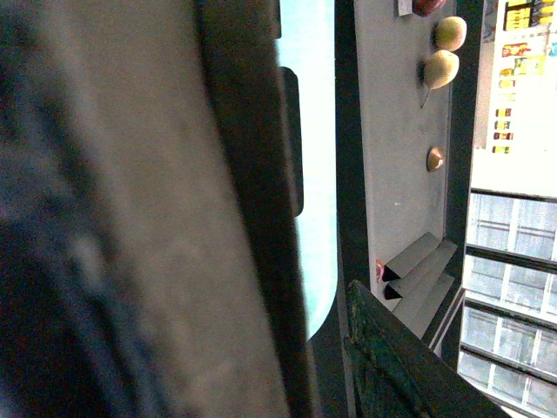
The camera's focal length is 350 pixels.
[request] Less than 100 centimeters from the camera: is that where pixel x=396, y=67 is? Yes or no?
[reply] Yes.
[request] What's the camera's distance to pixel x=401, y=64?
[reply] It's 78.0 centimeters away.
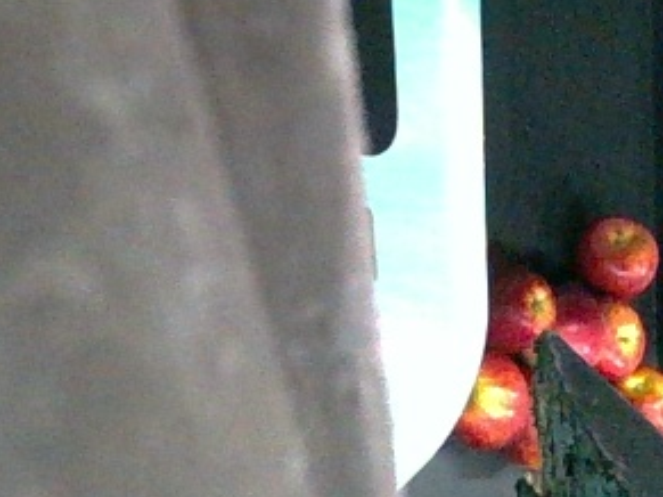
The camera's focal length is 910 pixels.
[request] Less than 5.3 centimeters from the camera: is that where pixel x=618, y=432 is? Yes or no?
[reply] No.
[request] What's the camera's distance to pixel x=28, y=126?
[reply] It's 5.5 centimeters away.
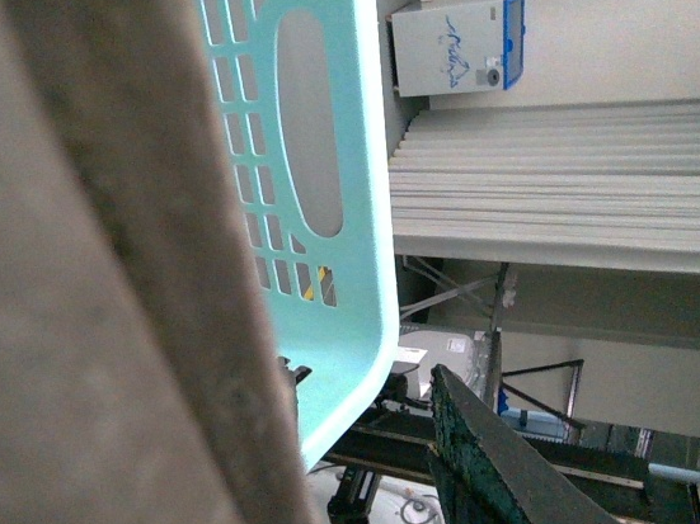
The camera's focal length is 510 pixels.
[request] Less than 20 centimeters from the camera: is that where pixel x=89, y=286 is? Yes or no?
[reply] Yes.
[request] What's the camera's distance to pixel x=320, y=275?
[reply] It's 28.3 centimeters away.
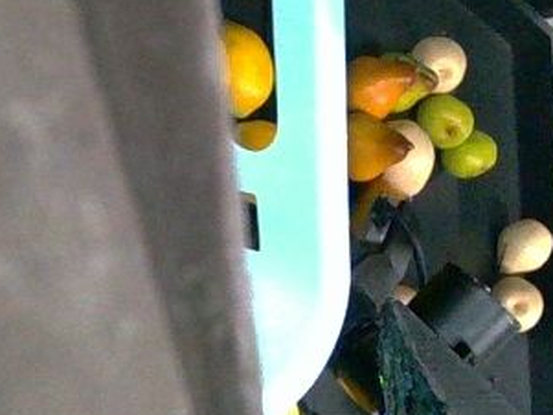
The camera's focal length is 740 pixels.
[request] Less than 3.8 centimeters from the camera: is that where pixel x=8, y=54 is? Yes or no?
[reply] No.
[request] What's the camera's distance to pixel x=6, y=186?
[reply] It's 8.5 centimeters away.
